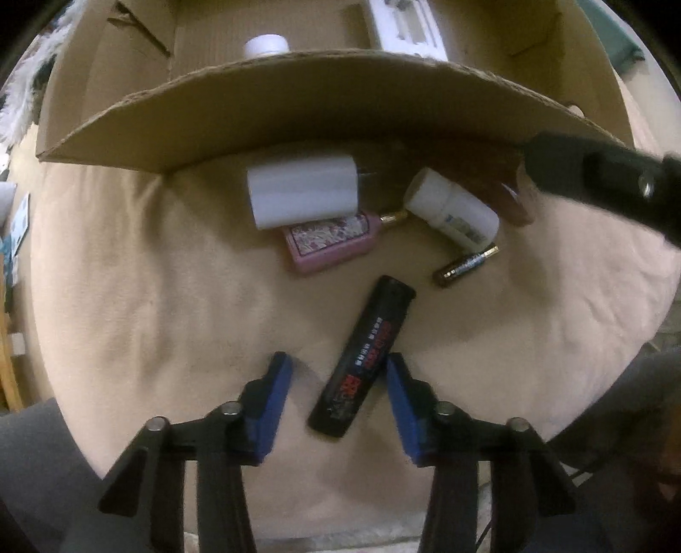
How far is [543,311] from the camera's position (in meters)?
0.132

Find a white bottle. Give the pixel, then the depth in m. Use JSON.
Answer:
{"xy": [453, 209], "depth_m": 0.110}

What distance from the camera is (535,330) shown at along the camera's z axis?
130 millimetres

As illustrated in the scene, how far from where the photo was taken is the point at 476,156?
132 mm

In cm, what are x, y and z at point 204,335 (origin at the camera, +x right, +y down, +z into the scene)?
(-6.5, 2.3, 11.5)

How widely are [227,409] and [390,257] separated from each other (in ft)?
0.319

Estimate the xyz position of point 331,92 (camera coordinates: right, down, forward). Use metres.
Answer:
(-0.002, -0.063, 0.066)

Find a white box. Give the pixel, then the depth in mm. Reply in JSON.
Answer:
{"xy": [303, 190], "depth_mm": 94}

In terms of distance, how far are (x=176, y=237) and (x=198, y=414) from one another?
0.093 m

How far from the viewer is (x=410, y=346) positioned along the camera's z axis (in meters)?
0.123

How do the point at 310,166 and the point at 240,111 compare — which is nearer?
the point at 240,111

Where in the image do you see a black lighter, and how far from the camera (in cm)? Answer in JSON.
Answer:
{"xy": [364, 355], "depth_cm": 11.2}

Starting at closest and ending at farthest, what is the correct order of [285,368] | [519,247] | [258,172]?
[258,172]
[285,368]
[519,247]

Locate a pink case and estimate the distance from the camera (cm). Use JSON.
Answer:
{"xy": [330, 243], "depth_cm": 11.4}

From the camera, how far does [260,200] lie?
9.2cm

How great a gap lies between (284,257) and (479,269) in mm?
103

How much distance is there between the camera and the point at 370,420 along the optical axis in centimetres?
11.9

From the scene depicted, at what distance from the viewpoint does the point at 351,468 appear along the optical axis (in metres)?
0.117

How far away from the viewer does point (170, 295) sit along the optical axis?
11.4 centimetres

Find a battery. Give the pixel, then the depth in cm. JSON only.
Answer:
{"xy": [465, 266], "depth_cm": 12.5}

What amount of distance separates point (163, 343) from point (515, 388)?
0.672ft

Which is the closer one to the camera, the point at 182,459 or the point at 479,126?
the point at 182,459
